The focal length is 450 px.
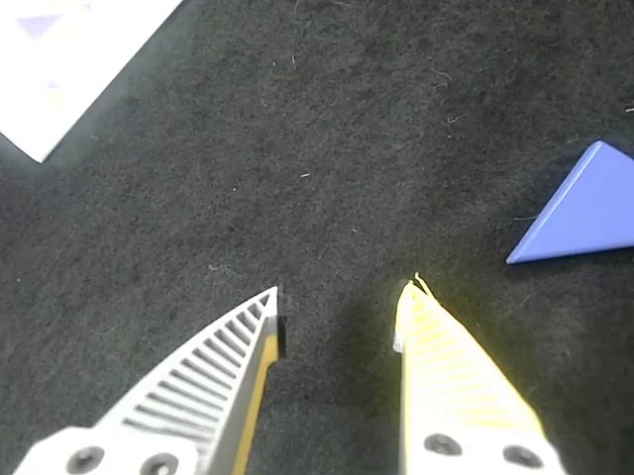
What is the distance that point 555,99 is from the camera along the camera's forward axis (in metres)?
0.154

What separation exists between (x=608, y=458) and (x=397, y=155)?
10.9cm

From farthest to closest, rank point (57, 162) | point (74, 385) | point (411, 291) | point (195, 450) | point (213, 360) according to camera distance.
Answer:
point (57, 162)
point (74, 385)
point (411, 291)
point (213, 360)
point (195, 450)

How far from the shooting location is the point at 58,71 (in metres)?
0.184

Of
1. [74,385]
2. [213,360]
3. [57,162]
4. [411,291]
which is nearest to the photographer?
[213,360]

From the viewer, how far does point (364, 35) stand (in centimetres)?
17.1

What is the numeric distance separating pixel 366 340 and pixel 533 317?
0.051 m

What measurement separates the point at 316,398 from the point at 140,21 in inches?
6.37

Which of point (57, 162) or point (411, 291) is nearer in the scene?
point (411, 291)

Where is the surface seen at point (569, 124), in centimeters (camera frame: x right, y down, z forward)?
(8.8, -3.6, 15.1)

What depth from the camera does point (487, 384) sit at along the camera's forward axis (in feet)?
0.297

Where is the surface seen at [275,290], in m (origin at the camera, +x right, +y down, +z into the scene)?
(-0.008, 0.016, 0.124)

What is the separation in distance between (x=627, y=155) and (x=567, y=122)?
2.1 centimetres

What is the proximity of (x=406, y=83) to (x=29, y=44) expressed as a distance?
0.158 metres

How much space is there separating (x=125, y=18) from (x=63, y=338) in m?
0.129

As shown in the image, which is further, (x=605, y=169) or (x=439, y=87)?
(x=439, y=87)

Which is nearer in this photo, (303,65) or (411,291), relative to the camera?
(411,291)

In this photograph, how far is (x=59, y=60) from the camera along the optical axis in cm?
18.6

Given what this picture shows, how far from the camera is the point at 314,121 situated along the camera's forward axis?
6.45 inches

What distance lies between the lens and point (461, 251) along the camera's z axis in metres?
0.144

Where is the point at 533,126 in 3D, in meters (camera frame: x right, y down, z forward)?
(0.077, -0.036, 0.153)

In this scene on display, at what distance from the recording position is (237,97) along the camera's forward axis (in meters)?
0.171

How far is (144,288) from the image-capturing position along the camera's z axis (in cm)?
15.7
